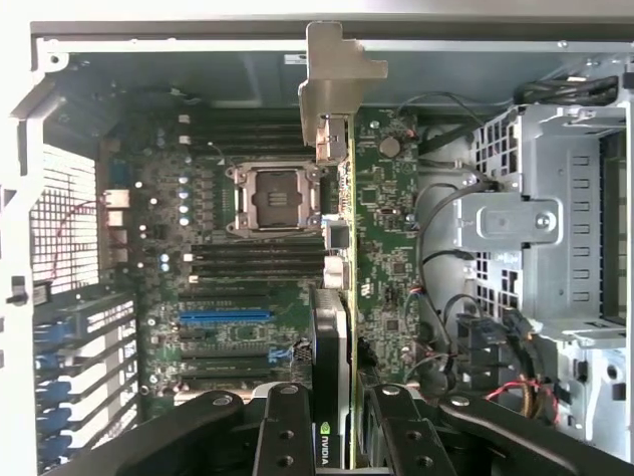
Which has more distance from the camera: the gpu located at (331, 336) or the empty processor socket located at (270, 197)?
the empty processor socket
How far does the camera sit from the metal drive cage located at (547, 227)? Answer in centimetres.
32.8 centimetres
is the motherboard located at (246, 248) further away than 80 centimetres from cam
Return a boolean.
false
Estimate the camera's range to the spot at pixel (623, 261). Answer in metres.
0.320 metres
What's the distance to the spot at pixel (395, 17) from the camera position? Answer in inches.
9.9 inches
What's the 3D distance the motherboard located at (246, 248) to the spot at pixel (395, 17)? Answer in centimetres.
24.1 centimetres
